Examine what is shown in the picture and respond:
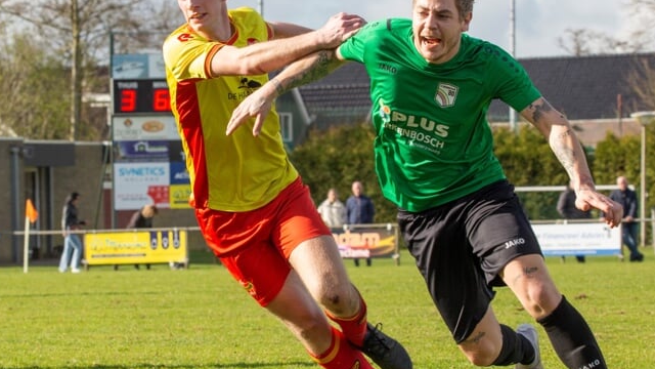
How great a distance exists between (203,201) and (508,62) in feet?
5.58

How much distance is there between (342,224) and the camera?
94.8 ft

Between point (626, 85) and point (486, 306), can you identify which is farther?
point (626, 85)

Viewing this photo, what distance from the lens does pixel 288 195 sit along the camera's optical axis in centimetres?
624

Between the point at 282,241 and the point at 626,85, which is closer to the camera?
the point at 282,241

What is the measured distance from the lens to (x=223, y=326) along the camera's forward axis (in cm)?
1223

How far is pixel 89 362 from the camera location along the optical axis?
9.17m

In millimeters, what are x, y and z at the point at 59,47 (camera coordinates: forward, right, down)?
(46970, -10540, -5388)

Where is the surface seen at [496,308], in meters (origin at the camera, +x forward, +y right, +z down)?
(14.17, 1.98, 1.45)

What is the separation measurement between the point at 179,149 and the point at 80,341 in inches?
897

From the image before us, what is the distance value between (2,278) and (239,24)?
18.8 metres

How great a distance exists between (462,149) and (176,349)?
4856 millimetres

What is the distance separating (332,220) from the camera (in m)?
29.0

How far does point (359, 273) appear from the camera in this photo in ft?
78.2

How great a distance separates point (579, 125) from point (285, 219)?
58.4 m

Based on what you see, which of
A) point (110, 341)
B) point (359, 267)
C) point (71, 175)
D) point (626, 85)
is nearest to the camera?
point (110, 341)

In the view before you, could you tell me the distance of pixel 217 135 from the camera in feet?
20.1

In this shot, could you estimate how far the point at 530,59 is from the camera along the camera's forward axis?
67.0 metres

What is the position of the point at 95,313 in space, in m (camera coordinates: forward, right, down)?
(14.18, -2.76, 1.53)

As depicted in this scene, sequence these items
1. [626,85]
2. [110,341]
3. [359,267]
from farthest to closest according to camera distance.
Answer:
[626,85], [359,267], [110,341]

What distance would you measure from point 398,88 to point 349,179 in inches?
1437

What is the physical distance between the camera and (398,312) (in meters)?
13.8

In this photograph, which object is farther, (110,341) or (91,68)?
(91,68)
